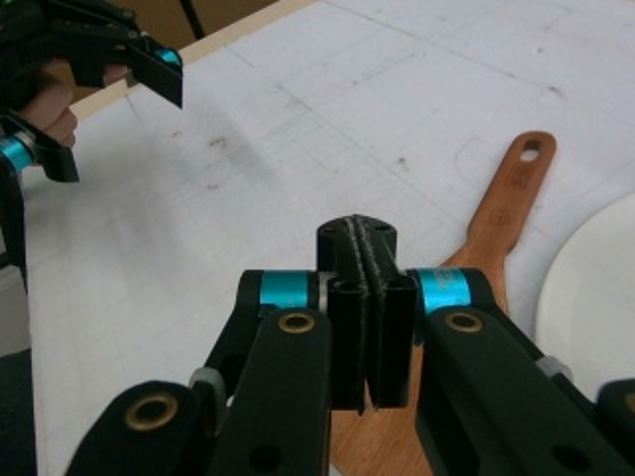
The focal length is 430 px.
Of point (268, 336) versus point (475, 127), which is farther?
point (475, 127)

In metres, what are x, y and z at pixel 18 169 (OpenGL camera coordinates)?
(-0.141, 0.032, -0.199)

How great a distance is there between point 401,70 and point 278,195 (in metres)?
0.162

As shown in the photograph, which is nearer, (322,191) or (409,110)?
(322,191)

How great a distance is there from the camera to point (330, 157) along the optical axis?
12.13 inches

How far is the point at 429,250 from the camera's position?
9.23 inches

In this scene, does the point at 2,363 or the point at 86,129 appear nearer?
the point at 2,363

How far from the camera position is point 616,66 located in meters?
0.298

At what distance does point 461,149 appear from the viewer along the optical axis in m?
0.280

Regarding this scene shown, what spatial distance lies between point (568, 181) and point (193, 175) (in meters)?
0.254

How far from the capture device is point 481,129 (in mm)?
289

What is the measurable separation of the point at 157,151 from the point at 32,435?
0.766 feet

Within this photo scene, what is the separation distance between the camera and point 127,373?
0.228m

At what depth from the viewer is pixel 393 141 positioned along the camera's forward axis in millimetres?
302

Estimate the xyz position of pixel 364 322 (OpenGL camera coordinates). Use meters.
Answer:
(0.008, -0.015, -0.077)

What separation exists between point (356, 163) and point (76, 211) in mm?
228

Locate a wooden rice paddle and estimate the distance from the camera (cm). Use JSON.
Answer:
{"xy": [507, 209], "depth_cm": 22.9}

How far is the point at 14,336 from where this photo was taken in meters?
1.192
